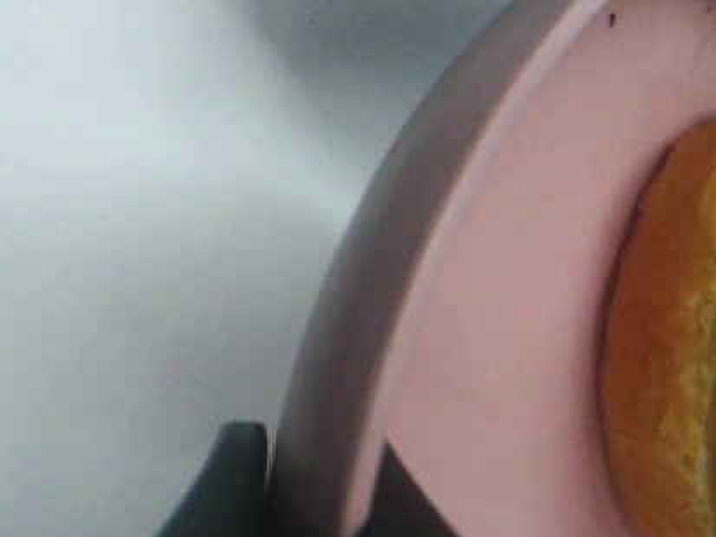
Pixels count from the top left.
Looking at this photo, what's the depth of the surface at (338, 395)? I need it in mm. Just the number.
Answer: 92
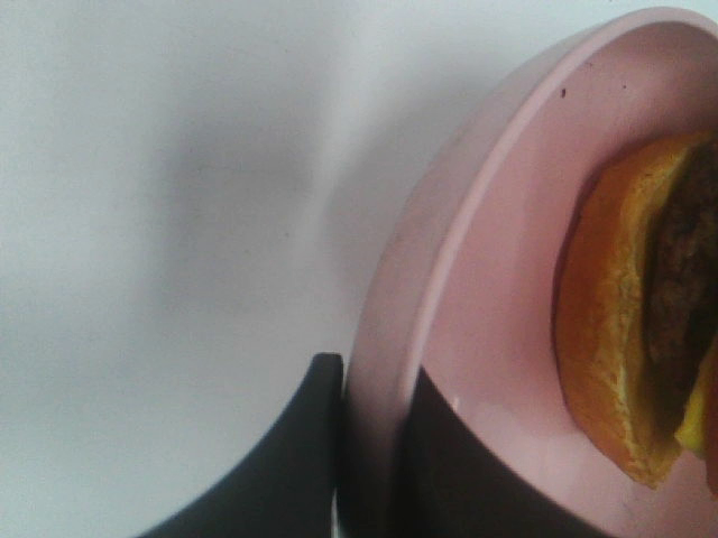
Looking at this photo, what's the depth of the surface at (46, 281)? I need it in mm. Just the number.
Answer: 147
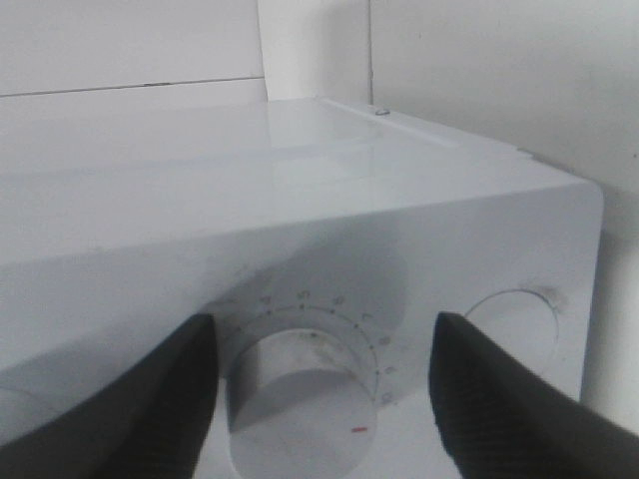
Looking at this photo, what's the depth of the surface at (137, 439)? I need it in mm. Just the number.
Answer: 71
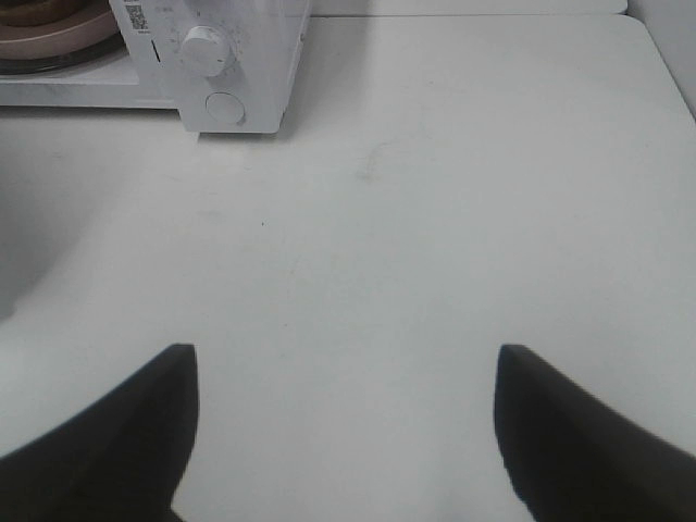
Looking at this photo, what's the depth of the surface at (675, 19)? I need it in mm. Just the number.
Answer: 572
